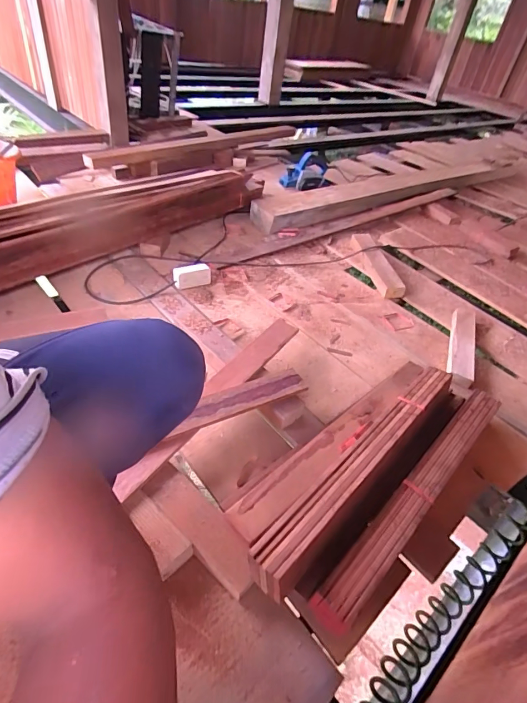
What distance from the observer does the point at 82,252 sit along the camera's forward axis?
42.87 inches

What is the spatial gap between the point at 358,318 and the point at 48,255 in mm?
890

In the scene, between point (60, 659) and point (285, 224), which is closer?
point (60, 659)

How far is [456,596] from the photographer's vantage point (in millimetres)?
817

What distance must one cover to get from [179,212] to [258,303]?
45.1cm

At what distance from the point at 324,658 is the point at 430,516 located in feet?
1.011

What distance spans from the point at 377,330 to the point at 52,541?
3.563 feet

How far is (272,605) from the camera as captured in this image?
61.5 centimetres

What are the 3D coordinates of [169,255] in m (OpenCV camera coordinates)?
(-0.319, -0.327, 1.338)

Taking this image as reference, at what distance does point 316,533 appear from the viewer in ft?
1.955

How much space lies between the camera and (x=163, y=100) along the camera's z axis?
227.5 cm

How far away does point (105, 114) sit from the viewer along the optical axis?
1.927m

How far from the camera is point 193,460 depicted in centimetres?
79.0

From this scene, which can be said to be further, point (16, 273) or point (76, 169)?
point (76, 169)

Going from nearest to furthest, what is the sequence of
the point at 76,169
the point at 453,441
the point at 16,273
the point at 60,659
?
the point at 60,659 < the point at 453,441 < the point at 16,273 < the point at 76,169

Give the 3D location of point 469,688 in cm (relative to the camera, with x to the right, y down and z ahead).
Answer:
(23.5, 38.5, 45.2)

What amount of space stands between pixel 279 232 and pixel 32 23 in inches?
71.10

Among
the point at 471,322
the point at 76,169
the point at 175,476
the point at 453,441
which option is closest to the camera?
the point at 175,476

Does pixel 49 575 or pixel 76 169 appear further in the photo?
pixel 76 169

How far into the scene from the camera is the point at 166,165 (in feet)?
5.667

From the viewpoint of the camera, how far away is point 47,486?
198mm

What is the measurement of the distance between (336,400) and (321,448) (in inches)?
7.66

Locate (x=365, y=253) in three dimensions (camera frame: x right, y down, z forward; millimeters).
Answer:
(365, -349, 1414)
